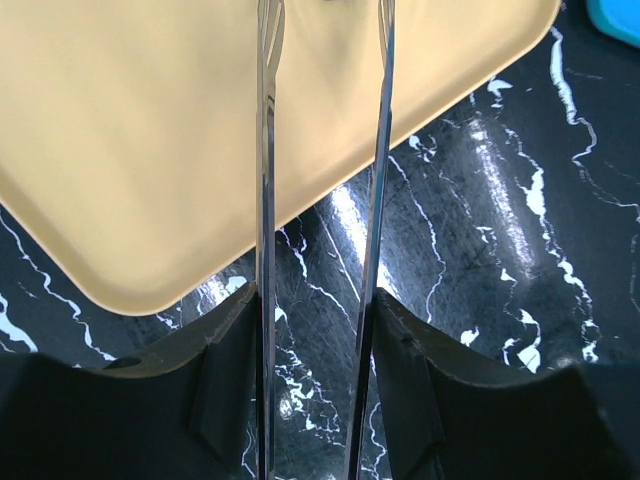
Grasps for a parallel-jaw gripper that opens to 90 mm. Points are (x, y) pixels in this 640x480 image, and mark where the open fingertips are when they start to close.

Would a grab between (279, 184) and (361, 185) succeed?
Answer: No

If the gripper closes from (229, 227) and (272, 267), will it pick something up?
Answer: No

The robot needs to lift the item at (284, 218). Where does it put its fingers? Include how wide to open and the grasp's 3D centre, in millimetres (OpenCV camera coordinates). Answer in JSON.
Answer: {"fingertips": [[295, 166], [335, 210]], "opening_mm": 34, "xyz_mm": [-3, -31, 221]}

